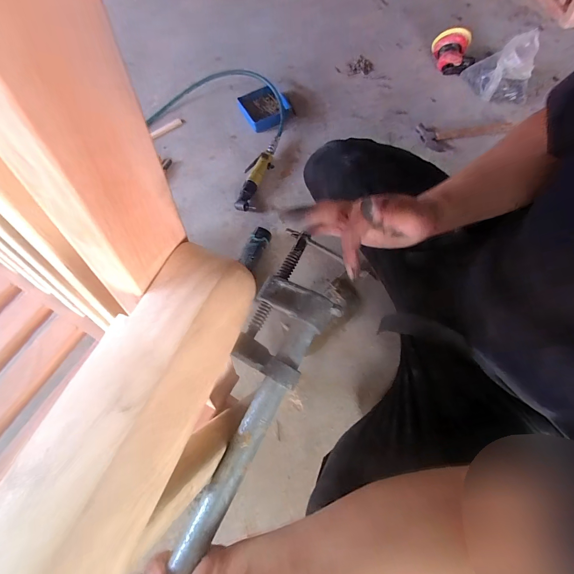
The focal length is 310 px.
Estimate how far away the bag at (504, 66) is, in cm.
88.3
